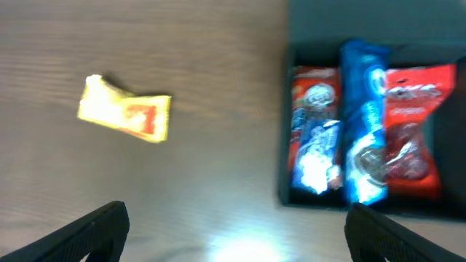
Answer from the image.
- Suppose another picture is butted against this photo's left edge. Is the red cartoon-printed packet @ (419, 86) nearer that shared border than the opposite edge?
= no
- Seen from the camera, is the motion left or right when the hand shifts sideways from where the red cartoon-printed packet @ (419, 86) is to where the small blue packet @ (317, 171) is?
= left
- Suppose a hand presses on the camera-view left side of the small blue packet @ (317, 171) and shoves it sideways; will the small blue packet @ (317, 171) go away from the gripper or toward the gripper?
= away from the gripper
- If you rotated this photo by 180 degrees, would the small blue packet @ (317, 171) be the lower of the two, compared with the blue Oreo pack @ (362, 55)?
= no
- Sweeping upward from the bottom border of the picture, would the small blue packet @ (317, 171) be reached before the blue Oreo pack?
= yes
